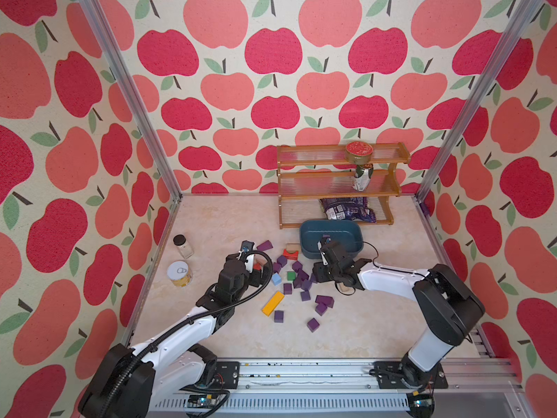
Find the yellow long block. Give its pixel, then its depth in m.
(275, 299), 0.901 m
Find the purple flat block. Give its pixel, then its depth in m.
(329, 302), 0.881 m
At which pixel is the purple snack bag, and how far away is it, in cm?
(335, 208), 108.9 cm
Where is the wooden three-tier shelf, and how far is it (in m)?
(355, 180), 1.001 m
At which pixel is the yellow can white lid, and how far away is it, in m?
(178, 271), 0.913 m
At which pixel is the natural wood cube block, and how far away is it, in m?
(291, 248), 1.014 m
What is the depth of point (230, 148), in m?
1.080
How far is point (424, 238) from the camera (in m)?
1.082
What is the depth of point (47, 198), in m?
0.583
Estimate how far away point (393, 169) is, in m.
1.053
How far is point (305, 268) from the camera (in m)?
0.983
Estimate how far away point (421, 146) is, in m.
1.074
